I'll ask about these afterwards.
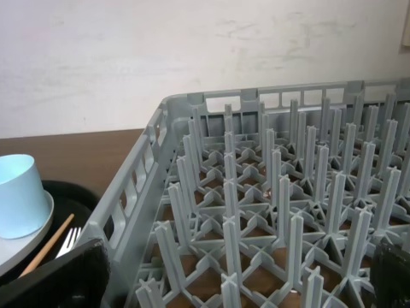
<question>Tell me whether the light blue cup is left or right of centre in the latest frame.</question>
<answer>left</answer>
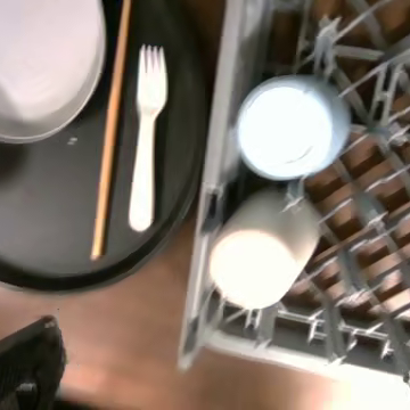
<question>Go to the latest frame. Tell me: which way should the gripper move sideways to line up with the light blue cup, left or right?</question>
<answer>right</answer>
